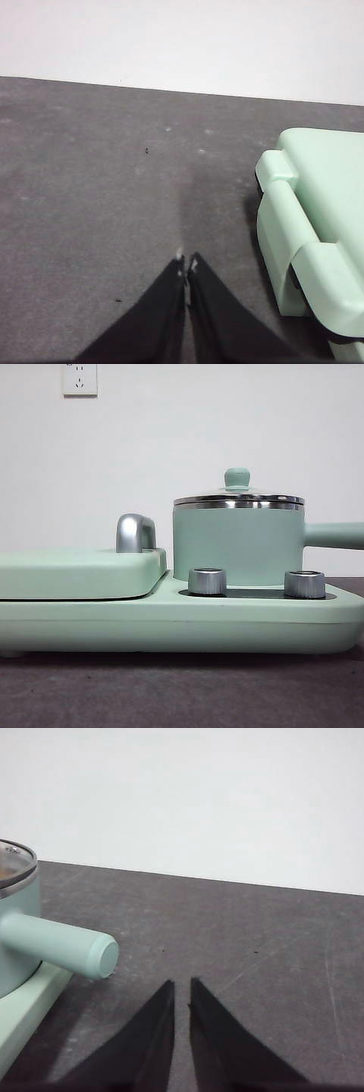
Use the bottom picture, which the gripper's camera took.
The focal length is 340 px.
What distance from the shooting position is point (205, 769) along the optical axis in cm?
66.8

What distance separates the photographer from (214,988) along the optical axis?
0.390m

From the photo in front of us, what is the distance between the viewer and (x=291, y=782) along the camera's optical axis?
2.176ft

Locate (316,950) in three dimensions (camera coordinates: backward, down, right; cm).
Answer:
(-49.3, 5.8, 19.2)

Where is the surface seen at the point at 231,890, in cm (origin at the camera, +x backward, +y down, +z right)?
(-69.9, -4.1, 10.2)

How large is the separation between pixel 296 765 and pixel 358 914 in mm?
304

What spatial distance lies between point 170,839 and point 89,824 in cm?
17.5

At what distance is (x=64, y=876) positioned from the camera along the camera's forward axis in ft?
2.223

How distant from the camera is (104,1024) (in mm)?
324

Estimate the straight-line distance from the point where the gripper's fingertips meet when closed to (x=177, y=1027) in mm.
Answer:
222

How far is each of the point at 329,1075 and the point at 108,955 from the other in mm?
218

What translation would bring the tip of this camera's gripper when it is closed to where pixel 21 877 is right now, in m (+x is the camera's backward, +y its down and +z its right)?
(-0.131, -0.053, -0.119)

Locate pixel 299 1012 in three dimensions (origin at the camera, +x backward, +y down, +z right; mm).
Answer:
(-365, 109, 125)

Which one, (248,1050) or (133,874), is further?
(133,874)

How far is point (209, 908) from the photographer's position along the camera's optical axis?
597 mm

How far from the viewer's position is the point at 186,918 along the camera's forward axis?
0.556 meters

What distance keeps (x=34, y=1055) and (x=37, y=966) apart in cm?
7.3

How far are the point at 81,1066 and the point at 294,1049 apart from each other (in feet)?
0.953

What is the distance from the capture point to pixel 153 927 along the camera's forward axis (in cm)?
51.7

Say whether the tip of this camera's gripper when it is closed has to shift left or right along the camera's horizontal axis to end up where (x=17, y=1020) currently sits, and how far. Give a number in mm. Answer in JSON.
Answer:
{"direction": "left", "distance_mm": 117}

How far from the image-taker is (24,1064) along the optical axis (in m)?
0.275

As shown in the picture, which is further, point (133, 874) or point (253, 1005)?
point (133, 874)

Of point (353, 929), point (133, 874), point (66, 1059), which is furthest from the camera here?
point (133, 874)

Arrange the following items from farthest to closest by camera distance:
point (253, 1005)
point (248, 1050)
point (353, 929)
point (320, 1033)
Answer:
point (353, 929), point (253, 1005), point (320, 1033), point (248, 1050)

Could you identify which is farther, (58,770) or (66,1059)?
(58,770)

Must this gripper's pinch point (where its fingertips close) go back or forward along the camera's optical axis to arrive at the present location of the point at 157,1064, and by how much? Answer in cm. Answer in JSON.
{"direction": "back", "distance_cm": 3.7}

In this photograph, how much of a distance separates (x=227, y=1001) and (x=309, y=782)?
0.490m
